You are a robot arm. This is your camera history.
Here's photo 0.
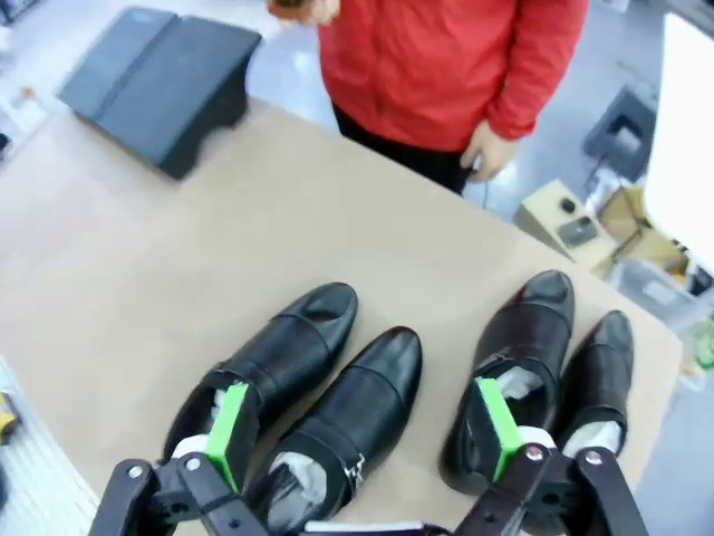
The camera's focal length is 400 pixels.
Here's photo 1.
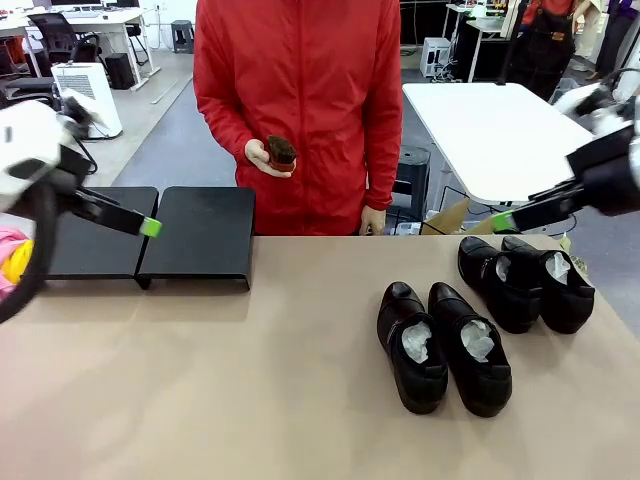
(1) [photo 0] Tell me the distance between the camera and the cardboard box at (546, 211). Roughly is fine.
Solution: 133 cm.
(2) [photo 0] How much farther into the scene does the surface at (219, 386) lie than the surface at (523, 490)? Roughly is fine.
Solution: 26 cm.
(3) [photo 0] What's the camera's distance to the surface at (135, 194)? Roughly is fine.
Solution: 55 cm.
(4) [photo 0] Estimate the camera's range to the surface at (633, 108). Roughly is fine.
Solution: 136 cm.
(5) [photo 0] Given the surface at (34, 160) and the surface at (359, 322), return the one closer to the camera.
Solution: The surface at (359, 322).
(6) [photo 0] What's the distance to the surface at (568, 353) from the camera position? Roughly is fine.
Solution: 43 cm.
